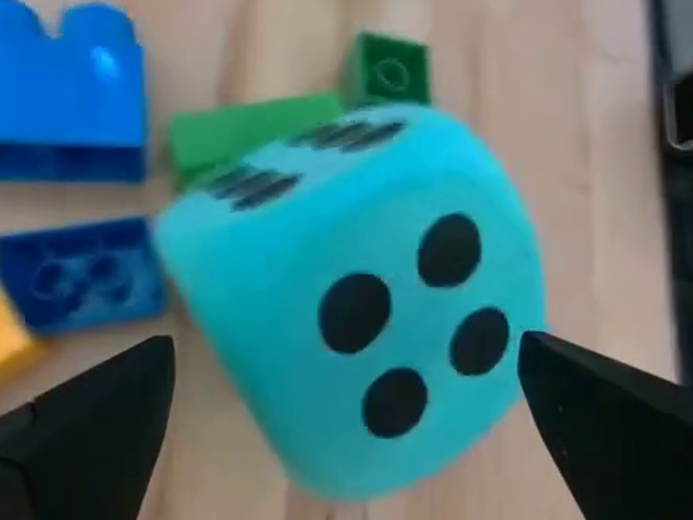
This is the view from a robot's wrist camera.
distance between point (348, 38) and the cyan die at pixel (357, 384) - 7.1 inches
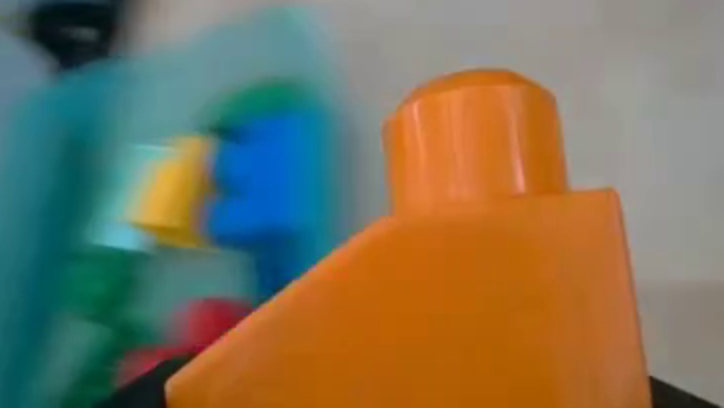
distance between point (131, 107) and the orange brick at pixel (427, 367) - 13.0 inches
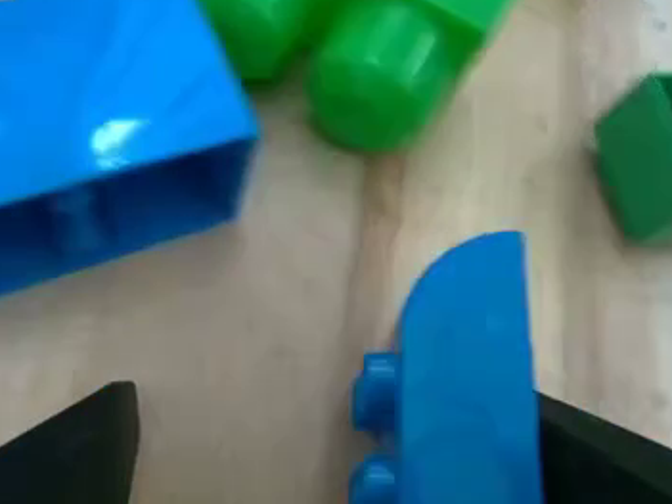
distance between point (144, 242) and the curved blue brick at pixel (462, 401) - 2.8 inches
